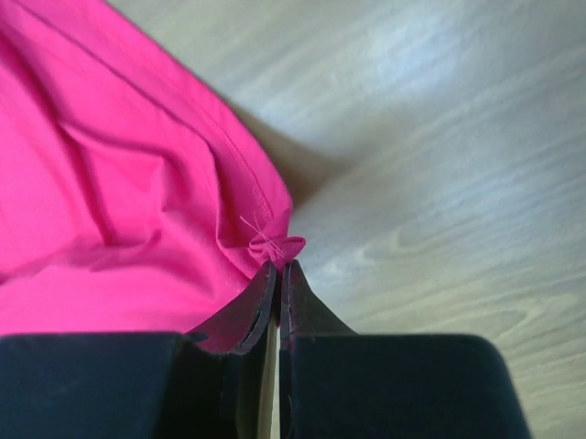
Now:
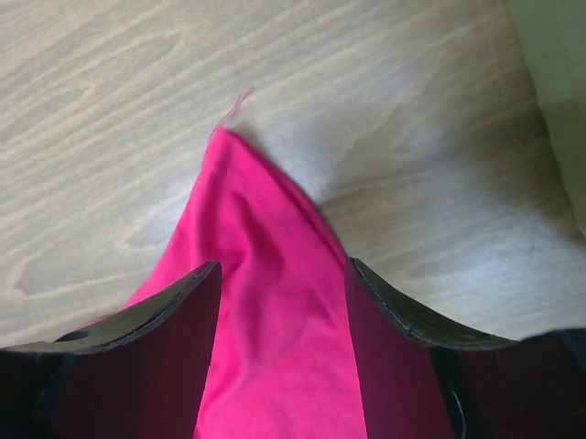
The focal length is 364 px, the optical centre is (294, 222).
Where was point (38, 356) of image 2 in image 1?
on the gripper
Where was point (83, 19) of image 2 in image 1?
out of view
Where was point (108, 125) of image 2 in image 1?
out of view
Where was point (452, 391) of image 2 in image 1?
on the gripper
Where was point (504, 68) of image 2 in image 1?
out of view
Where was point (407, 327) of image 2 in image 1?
on the gripper
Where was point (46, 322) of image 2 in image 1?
out of view
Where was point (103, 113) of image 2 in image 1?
out of view
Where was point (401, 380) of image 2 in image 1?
on the gripper
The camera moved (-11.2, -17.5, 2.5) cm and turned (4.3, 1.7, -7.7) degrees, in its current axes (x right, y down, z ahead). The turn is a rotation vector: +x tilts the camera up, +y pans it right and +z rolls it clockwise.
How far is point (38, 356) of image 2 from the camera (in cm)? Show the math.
Same point in image 1: it moves with the camera, so can't triangulate
Depth ≈ 4.5 cm
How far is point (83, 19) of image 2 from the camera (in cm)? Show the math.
Same point in image 1: out of view, so can't triangulate
Depth ≈ 21.2 cm
